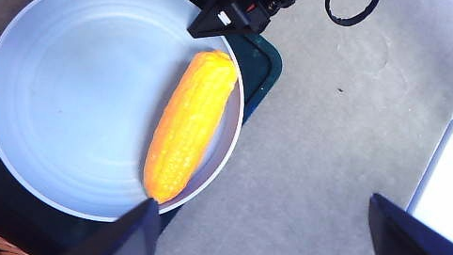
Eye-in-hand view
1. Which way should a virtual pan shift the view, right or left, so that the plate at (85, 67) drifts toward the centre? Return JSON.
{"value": "left"}
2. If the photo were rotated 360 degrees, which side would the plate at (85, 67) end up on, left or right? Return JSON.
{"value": "left"}
